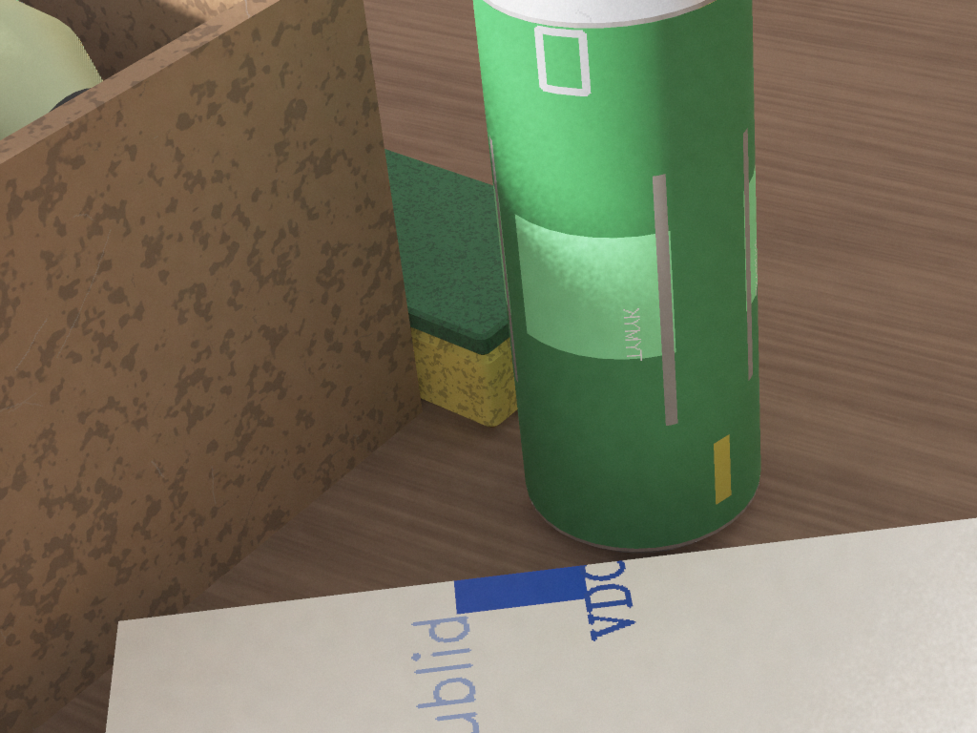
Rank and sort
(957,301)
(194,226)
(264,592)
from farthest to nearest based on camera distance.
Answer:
(957,301)
(264,592)
(194,226)

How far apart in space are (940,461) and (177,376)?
0.565ft

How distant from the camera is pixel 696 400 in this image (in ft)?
1.334

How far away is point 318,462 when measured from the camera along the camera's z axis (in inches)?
17.93

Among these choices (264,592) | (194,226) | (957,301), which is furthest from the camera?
(957,301)

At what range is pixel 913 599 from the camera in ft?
1.249

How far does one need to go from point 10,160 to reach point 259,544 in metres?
0.125

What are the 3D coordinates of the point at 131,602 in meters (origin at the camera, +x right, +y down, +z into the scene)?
(-0.076, 0.050, 0.419)

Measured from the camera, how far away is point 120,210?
38.1 centimetres

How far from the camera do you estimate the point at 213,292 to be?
1.342 ft

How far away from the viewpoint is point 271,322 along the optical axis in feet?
1.400

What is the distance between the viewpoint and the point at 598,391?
404 mm

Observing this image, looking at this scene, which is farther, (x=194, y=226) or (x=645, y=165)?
(x=194, y=226)

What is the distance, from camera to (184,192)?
0.393 meters

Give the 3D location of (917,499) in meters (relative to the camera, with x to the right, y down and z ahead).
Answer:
(0.095, 0.030, 0.439)

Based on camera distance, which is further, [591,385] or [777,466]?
[777,466]

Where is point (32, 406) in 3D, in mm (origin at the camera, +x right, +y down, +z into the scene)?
(-87, 8, 378)

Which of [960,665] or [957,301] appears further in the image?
[957,301]

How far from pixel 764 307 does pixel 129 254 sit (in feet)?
0.601

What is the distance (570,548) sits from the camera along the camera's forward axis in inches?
17.20

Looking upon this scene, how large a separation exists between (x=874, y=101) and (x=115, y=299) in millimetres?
279

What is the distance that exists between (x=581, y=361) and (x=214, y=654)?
93mm
